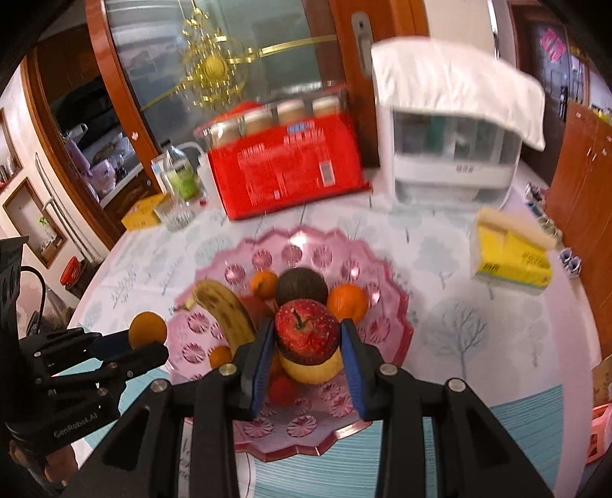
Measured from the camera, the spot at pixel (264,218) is 18 in away.
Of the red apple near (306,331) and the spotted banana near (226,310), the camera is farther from the spotted banana.
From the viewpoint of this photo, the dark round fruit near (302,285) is 9 in away.
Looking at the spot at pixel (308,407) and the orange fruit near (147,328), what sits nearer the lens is the orange fruit near (147,328).
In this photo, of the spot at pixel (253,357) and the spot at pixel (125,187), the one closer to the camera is the spot at pixel (253,357).
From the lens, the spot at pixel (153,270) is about 17 in away.
